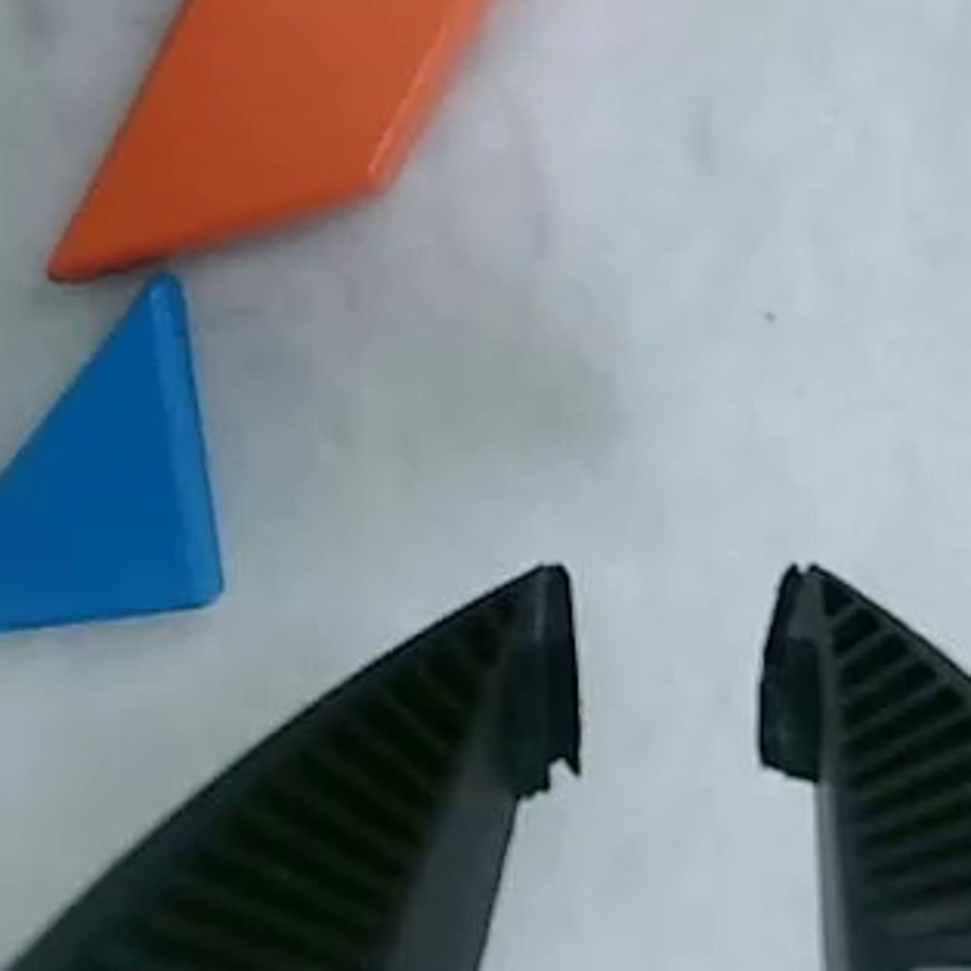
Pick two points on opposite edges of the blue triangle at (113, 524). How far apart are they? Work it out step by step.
Actual span ≈ 2.6 cm
Endpoints: (19, 452), (215, 602)
Span in the image = √((215 − 19)² + (602 − 452)²) = 247 px
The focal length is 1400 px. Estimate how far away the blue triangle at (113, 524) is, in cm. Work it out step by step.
Depth = focal length × actual span / span in the image = 1400 × 2.6 / 247 = 14.7 cm
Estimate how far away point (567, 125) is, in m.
0.153
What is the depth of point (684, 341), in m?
0.156
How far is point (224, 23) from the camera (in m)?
0.142
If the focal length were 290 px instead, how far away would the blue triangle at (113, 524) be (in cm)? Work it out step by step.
Depth = focal length × actual span / span in the image = 290 × 2.6 / 247 = 3.1 cm
